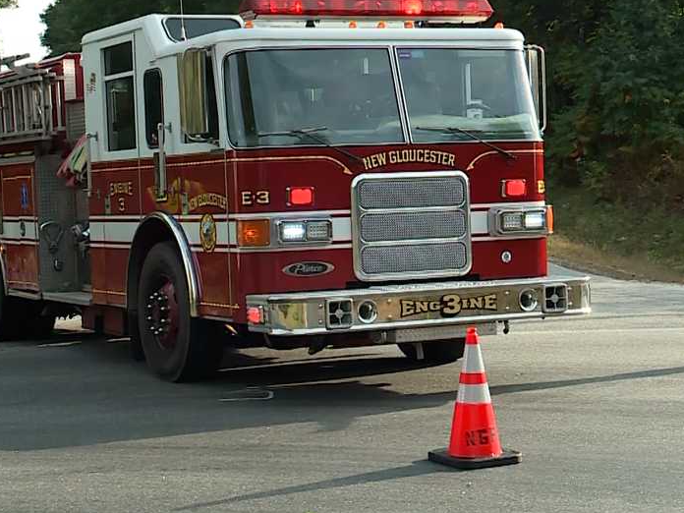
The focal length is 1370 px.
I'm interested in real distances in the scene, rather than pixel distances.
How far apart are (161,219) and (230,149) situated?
4.14ft

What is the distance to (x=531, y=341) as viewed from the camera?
1299 centimetres

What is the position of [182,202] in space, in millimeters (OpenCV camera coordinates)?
(-1190, -399, 10202)

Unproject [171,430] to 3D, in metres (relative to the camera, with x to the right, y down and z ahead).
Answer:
(-1.09, 1.12, 8.79)

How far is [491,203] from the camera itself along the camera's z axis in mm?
9995

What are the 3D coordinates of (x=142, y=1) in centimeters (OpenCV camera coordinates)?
(-761, -976, 5226)

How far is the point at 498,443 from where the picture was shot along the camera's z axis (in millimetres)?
7622

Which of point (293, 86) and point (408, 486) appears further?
point (293, 86)

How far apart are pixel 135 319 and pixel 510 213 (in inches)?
129

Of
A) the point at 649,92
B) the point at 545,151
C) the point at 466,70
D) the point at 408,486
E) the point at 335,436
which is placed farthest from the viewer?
the point at 545,151

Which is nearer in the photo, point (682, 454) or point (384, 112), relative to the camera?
point (682, 454)

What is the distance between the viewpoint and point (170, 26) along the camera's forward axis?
10.4m

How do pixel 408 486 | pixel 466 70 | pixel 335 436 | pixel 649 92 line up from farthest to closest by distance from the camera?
pixel 649 92 → pixel 466 70 → pixel 335 436 → pixel 408 486

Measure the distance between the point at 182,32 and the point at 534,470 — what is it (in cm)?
470

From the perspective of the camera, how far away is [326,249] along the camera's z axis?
9.45 m

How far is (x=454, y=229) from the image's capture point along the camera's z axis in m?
9.84

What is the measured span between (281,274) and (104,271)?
2784 millimetres

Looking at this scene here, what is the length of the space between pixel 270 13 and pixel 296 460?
370cm

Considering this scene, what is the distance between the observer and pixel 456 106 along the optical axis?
10015 mm

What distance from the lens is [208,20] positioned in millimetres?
10415

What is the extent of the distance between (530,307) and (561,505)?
3.22 meters

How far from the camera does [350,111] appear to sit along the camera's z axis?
31.8ft

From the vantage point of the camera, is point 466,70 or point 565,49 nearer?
point 466,70
